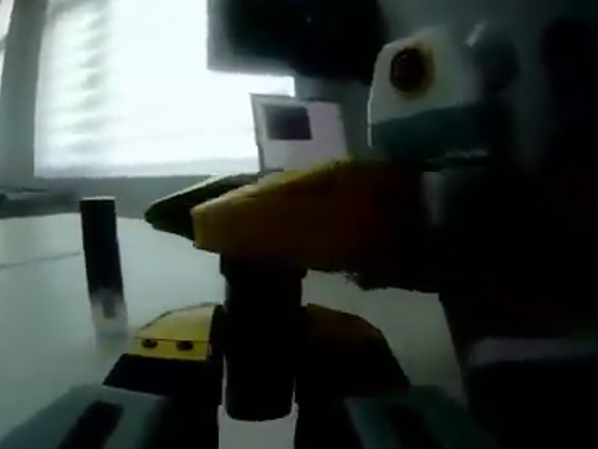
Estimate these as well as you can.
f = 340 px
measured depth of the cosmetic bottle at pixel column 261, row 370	0.10 meters
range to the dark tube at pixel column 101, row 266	0.24 meters
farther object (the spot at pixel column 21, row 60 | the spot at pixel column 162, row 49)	the spot at pixel column 21, row 60
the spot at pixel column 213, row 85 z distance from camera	1.33 meters
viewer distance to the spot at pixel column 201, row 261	0.55 meters
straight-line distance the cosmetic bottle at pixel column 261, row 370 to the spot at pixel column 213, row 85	1.42 meters
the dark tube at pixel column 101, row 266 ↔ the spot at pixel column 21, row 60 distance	2.58 meters
